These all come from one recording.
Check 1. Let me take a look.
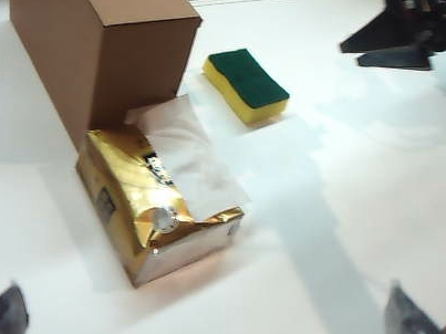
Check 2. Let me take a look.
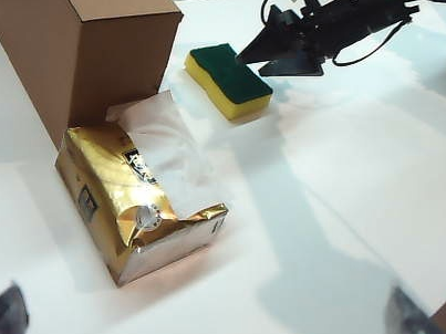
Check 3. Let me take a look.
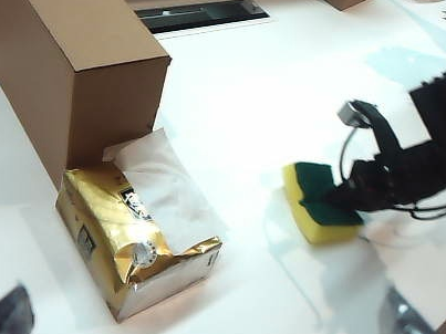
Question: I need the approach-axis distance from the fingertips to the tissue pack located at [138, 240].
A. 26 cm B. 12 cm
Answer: A.

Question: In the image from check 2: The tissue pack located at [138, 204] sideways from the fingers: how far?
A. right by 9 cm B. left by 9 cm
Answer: B.

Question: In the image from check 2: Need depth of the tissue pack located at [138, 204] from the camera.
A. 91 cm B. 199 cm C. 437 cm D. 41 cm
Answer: D.

